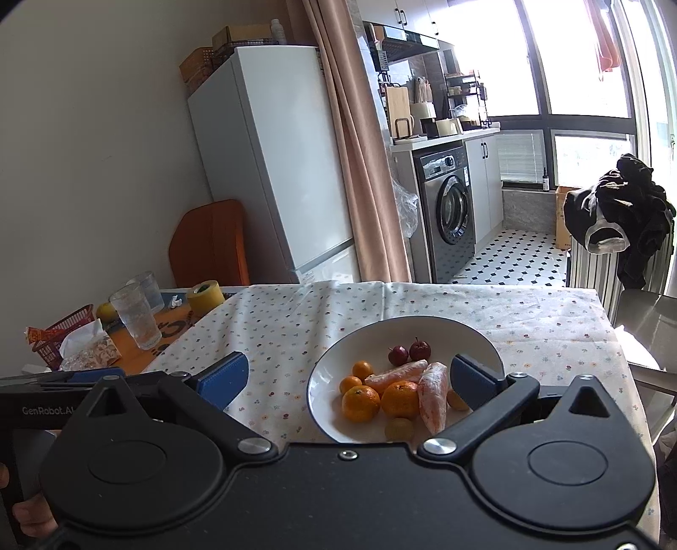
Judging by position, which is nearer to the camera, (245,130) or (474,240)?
(245,130)

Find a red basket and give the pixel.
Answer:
(63,334)

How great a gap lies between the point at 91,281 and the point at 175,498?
1.45 meters

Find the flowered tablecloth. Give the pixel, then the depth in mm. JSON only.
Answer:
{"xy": [295, 321], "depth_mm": 528}

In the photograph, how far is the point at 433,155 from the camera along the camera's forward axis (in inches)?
64.67

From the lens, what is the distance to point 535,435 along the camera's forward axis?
2.11 inches

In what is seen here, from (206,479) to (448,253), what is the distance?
6.500ft

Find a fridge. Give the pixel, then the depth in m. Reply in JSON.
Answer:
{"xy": [275, 160], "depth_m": 1.026}

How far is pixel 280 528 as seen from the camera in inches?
1.41

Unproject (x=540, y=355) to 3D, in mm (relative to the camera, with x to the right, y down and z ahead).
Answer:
(231, 92, 319)

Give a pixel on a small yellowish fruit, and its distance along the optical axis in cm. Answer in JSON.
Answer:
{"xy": [399, 427], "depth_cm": 26.1}

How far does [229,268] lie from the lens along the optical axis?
3.833ft

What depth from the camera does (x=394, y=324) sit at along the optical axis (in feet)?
1.31

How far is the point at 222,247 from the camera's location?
1.18 meters

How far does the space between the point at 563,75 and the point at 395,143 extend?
165.9 cm

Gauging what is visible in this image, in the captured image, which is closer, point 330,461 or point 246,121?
point 330,461

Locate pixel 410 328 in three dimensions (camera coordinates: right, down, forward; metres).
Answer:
(0.079, 0.062, 0.392)

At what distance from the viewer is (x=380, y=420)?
0.30m

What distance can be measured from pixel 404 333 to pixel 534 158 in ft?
8.59

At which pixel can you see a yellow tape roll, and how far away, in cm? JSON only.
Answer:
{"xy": [206, 296], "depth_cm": 61.7}

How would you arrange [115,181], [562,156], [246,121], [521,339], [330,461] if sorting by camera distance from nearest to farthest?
[330,461] → [521,339] → [246,121] → [115,181] → [562,156]

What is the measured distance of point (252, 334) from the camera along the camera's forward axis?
513mm

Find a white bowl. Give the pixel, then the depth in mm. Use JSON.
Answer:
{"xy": [330, 363], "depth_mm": 363}
